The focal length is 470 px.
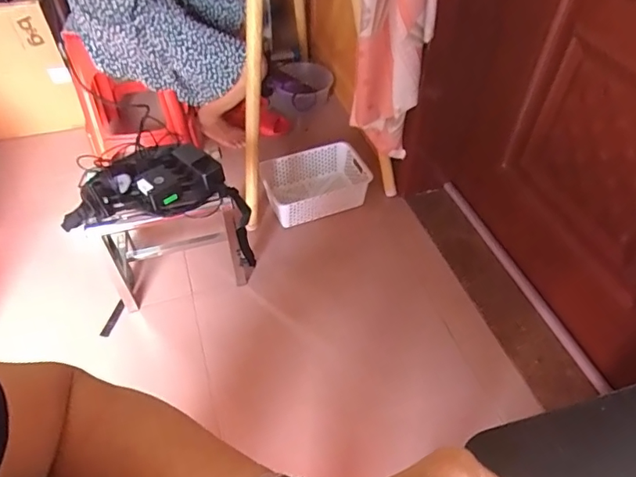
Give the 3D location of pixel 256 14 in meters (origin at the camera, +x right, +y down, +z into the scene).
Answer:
(-0.142, -0.521, 1.101)

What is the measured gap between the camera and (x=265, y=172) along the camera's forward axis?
59.30 inches

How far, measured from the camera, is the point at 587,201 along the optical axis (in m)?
1.072

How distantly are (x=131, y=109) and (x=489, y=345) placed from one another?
1.357 meters

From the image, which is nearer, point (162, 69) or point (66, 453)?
point (66, 453)

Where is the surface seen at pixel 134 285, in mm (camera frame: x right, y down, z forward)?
(-495, 128, 1280)

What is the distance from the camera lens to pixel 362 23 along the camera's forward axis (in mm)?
1079

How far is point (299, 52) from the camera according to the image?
2019mm

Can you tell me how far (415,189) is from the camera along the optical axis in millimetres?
1499

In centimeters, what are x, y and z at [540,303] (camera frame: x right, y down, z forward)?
(57.4, 16.7, 122.2)

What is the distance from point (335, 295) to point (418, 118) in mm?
539

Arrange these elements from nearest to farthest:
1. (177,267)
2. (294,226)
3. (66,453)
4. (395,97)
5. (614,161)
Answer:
(66,453) < (614,161) < (395,97) < (177,267) < (294,226)

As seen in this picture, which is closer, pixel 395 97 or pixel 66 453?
pixel 66 453

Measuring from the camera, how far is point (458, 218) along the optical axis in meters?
1.437

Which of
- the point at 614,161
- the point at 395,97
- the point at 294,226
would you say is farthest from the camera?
the point at 294,226

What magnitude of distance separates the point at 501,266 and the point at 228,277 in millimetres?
759

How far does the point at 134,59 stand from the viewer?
4.347 ft

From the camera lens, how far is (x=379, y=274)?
132.7 centimetres

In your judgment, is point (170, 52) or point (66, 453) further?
point (170, 52)

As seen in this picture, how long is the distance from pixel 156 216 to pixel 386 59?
0.650 metres

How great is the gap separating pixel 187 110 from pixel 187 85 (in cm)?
23.1

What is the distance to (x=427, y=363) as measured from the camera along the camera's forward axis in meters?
1.226

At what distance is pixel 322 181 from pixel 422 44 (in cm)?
60.8
